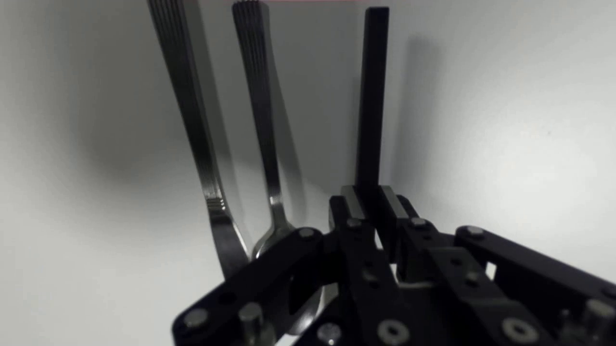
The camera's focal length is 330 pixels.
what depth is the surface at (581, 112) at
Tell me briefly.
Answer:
The scene depth at the surface at (581, 112) is 6.4 inches.
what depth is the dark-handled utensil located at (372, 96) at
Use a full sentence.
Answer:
The scene depth at the dark-handled utensil located at (372, 96) is 6.1 inches.
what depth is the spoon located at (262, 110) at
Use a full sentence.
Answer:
The scene depth at the spoon located at (262, 110) is 6.7 inches.
